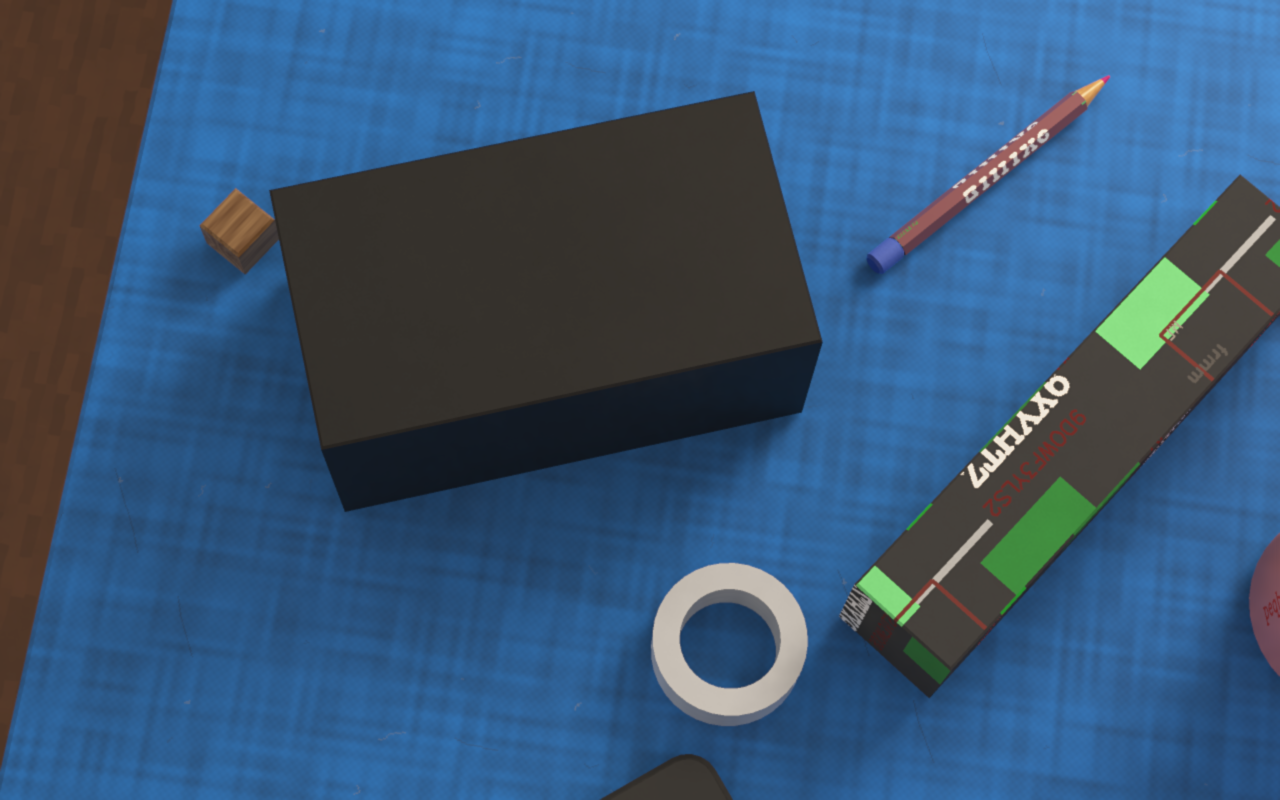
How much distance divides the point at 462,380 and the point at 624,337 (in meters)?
0.051

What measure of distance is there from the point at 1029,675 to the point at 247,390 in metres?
0.273

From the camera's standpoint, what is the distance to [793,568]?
756 millimetres

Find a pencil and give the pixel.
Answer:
(982, 177)

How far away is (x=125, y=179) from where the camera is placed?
1671 mm

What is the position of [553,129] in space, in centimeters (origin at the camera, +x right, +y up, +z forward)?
(-3.0, 9.4, 80.2)

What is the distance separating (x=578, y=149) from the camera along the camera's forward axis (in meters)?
0.720

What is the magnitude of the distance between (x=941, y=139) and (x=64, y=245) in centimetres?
99.5

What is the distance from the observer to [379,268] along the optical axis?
70.7 centimetres

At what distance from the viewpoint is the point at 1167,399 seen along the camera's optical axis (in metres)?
0.727

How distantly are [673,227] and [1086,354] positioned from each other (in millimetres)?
137

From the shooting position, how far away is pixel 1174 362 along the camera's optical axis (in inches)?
28.76

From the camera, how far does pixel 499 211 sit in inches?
28.08

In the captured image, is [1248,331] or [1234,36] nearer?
[1248,331]

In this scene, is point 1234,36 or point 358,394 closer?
point 358,394

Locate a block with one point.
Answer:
(240, 231)

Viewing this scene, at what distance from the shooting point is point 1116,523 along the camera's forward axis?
0.763 m

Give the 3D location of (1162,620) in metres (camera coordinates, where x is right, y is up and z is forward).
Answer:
(0.170, -0.072, 0.753)
